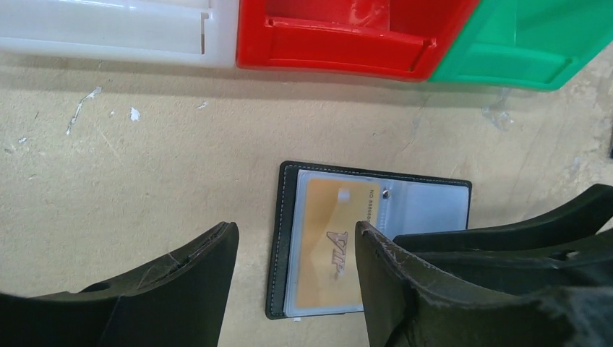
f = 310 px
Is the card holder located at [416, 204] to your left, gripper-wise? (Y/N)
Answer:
N.
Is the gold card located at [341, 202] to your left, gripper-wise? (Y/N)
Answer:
N.
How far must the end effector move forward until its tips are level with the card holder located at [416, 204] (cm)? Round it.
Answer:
6 centimeters forward.
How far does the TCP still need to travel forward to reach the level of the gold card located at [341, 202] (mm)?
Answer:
47 millimeters in the pointing direction.
